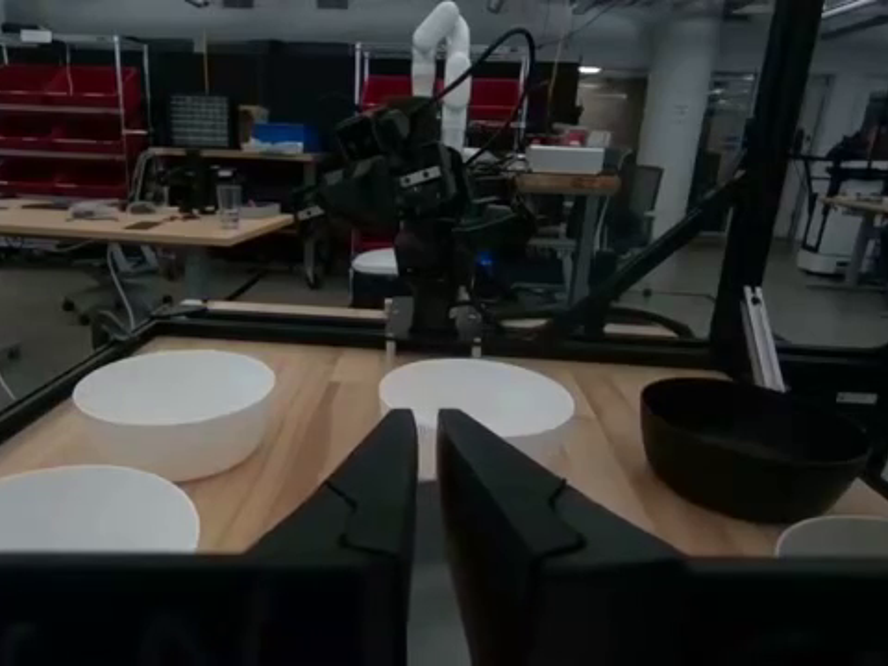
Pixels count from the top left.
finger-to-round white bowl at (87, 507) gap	12.1 inches
